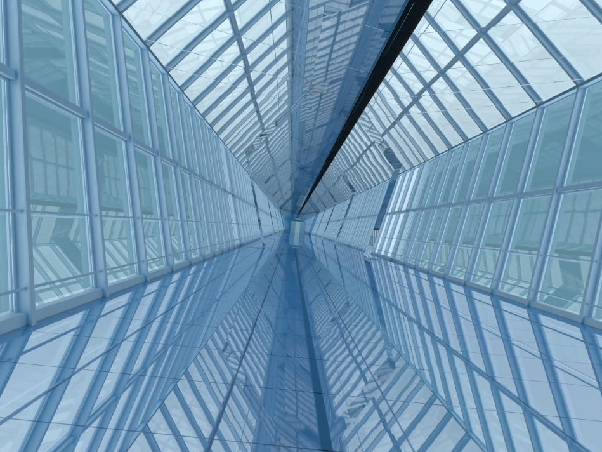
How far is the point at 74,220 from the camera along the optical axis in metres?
26.9

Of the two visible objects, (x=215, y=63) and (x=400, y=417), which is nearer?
(x=400, y=417)

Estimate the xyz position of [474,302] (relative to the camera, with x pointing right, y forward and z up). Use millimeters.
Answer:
(3199, 10884, -1325)

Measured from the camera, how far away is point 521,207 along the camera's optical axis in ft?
103

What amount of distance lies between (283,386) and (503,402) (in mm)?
1536

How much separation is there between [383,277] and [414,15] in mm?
9579

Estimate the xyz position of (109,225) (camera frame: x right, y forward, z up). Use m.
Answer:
(-8.35, 24.51, 0.07)

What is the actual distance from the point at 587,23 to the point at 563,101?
107 feet

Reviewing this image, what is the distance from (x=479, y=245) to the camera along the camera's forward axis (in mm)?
15268

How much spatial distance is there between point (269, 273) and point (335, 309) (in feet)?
16.2

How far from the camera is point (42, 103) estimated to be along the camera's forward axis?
32.3 meters

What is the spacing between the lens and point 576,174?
1326 inches

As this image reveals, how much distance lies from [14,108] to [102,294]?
2.78 m

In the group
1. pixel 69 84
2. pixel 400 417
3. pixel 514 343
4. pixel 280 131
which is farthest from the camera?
pixel 69 84

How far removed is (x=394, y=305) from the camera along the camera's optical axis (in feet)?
30.5

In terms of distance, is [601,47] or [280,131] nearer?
[601,47]

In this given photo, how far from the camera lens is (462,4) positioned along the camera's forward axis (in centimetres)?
576

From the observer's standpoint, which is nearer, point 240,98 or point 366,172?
point 240,98

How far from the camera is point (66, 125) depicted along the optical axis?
30135mm

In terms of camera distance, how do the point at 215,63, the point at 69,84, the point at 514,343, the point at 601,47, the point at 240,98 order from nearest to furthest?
the point at 514,343, the point at 601,47, the point at 215,63, the point at 240,98, the point at 69,84

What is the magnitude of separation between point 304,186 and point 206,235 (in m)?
11.7

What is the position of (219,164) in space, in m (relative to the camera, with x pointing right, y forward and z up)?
(-3.45, 23.17, 2.51)

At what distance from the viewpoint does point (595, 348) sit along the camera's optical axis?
7024 mm
